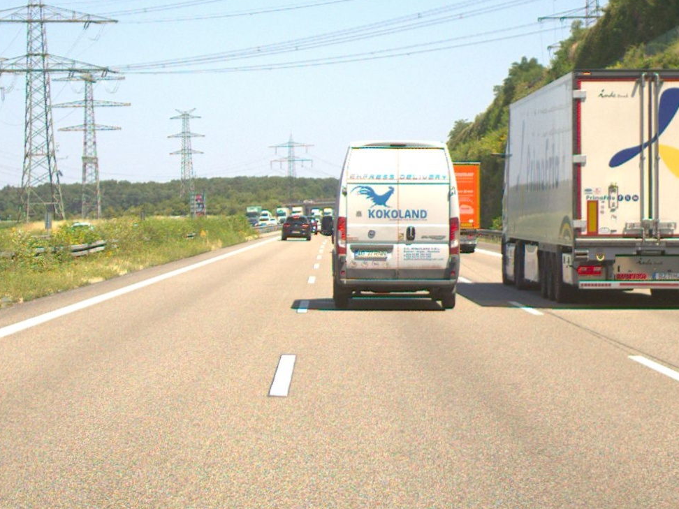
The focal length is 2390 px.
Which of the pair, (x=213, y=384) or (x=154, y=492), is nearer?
(x=154, y=492)

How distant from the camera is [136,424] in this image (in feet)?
56.2

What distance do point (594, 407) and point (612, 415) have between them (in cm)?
81

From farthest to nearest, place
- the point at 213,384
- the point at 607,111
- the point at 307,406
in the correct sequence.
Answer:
the point at 607,111, the point at 213,384, the point at 307,406

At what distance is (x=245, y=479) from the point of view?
1363 cm

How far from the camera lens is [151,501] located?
1267 cm

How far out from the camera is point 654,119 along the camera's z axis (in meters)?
38.9

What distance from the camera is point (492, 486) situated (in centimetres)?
1340

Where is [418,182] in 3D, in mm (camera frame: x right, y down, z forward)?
(1240, -1116, 37531)

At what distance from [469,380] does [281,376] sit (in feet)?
5.93

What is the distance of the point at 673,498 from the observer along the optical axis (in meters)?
12.9

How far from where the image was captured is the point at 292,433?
16.6 meters

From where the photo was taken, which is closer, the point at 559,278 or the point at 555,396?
the point at 555,396

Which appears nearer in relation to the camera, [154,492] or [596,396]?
[154,492]

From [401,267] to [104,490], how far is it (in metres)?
24.6

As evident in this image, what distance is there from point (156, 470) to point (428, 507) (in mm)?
2273

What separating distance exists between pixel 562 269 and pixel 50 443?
100 ft

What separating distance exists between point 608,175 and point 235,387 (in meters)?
18.9

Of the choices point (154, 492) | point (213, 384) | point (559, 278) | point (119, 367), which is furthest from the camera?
point (559, 278)

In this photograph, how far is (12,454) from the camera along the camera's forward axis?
15.1 m

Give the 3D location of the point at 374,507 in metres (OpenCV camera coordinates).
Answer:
(0.18, 1.31, 12.50)

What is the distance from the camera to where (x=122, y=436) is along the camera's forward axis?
1633 cm

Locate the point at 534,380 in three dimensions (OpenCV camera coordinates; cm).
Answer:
(178, 114, 2182)
